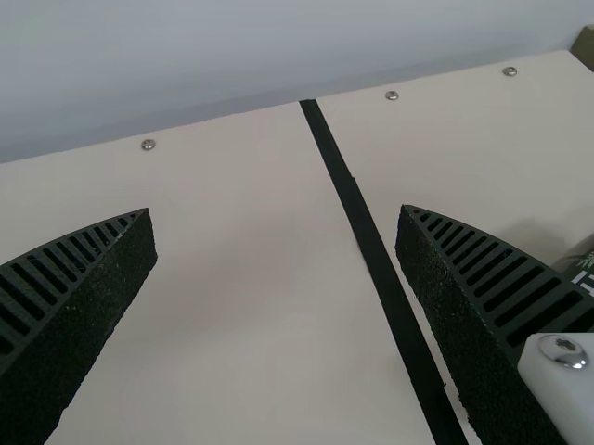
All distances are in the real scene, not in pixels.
Point 398,352 from point 312,278, distance? No need to be exact. Tell me briefly.
=> Straight line: 80 millimetres.
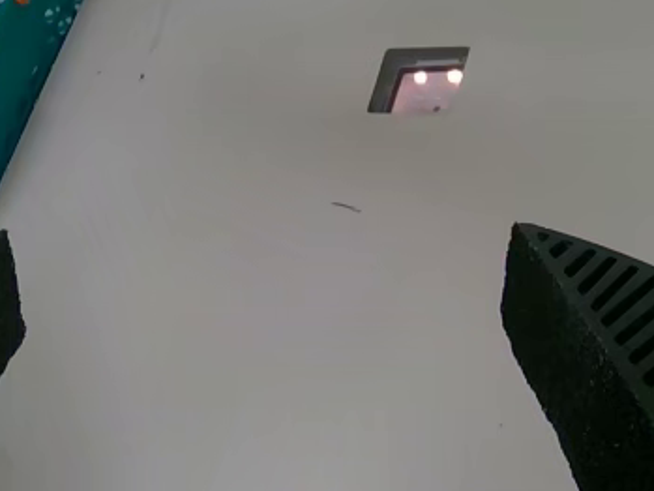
Point 250,351 from point 193,486, distance? No need to be exact. Tell me briefly.
=> Straight line: 91 millimetres.
